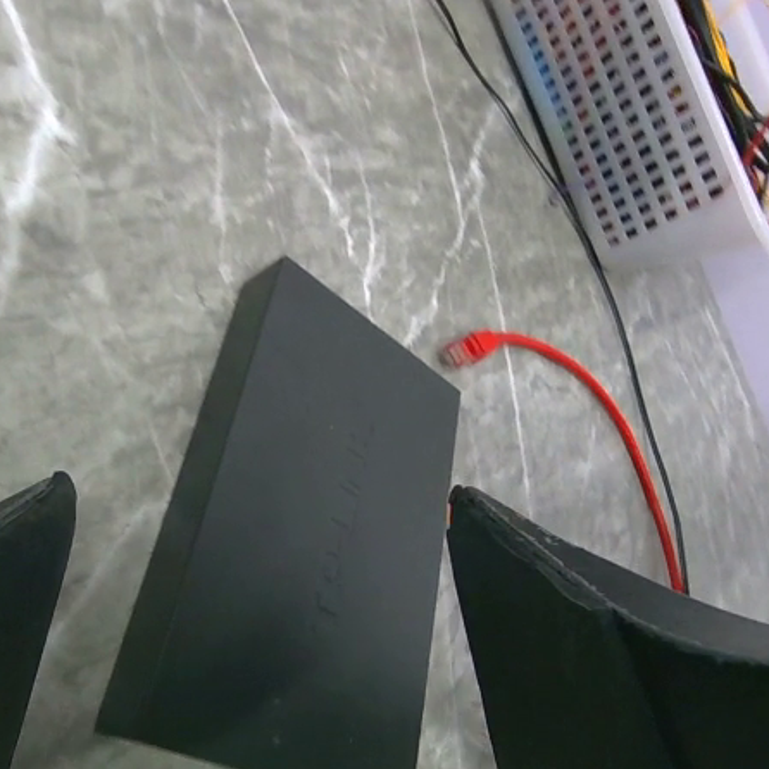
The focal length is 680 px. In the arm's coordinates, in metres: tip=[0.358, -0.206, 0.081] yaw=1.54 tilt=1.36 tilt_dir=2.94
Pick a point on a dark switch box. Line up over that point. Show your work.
Dark switch box: pixel (275, 659)
Where the gripper would land: (125, 549)
Gap right in the image ~ 0.037 m
Gap up in the image ~ -0.029 m
Image right, in the arm's axes = (cos(yaw), sin(yaw)) = (cos(1.54), sin(1.54)) = (0.031, 1.000)
Image up, in the arm's axes = (-sin(yaw), cos(yaw)) = (-1.000, 0.031)
Move = gap right * image right + gap up * image up = 0.037 * (0.031, 1.000) + (-0.029) * (-1.000, 0.031) = (0.030, 0.036) m
Target = tip + move = (0.358, -0.206) + (0.030, 0.036) = (0.388, -0.170) m
Length of the move = sqrt(0.030**2 + 0.036**2) = 0.047 m
Lined up already (within 0.02 m)? 0.047 >= 0.02, so no
